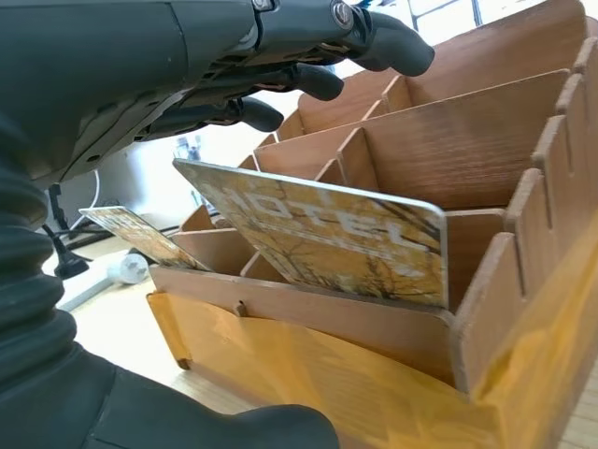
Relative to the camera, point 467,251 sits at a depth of 4.4 in.
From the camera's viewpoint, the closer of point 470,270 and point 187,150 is point 470,270.
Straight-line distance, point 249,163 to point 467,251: 7.6 in.
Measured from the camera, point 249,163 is 11.0 in away.
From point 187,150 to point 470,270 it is 36.9 in.
